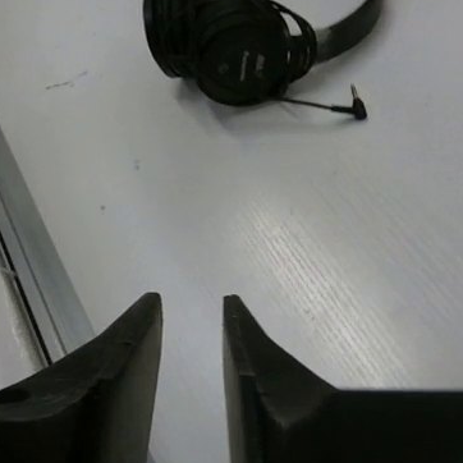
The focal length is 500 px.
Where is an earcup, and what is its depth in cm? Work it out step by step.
Location: (244, 41)
Opposite edges: (197, 50), (289, 50)
Apparent span = 289 - 197 = 92 px
Actual span ≈ 5.9 cm
Distance = focal length × actual span / apparent span = 500 × 5.9 / 92 = 32.1 cm
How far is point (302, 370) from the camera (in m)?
0.091
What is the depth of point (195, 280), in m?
0.317
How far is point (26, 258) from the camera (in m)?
0.371
